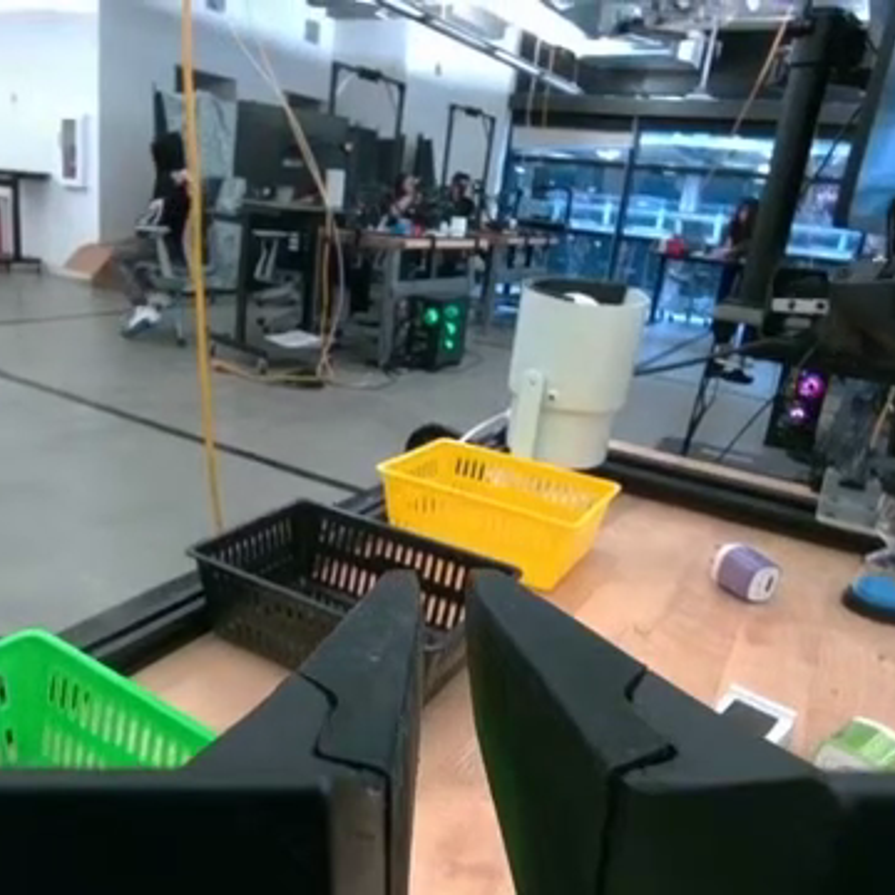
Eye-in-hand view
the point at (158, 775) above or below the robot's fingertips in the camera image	Below
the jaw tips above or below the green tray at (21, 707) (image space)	Above
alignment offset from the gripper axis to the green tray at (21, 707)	Left 15 centimeters and down 15 centimeters
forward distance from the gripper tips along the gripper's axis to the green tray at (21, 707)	18 centimeters
